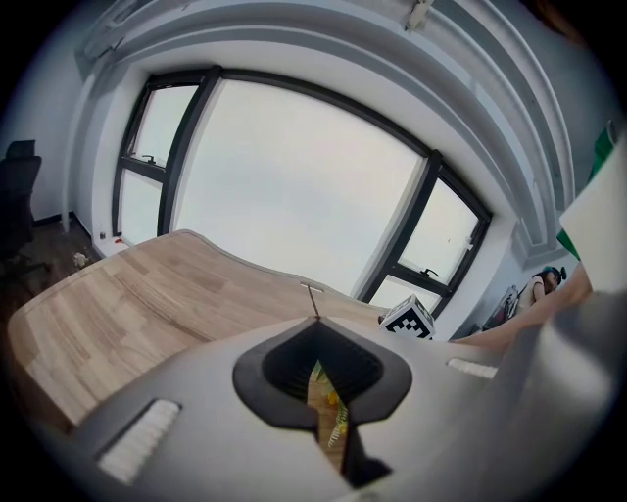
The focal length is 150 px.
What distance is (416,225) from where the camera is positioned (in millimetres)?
971

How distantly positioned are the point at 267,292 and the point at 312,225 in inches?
22.92

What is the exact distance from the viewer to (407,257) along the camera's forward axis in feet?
3.429

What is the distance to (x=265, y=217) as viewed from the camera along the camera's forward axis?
37.07 inches

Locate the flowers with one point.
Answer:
[332,398]

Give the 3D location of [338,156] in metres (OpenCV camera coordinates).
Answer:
(0.150, -0.575, 0.844)

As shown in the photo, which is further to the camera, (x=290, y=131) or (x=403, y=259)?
(x=403, y=259)

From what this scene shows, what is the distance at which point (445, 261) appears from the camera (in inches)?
42.36

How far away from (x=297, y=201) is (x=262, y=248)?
0.408 m

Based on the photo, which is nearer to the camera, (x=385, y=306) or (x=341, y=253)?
(x=341, y=253)

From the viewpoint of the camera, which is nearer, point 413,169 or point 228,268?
point 228,268

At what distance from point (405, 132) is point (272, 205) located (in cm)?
100.8

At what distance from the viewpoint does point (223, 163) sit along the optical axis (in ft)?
2.683

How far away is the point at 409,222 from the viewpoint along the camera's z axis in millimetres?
888

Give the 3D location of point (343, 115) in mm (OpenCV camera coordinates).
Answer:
(186, -856, 761)

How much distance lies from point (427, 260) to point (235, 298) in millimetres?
1358

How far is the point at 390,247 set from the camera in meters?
0.949

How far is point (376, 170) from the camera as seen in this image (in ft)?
2.872
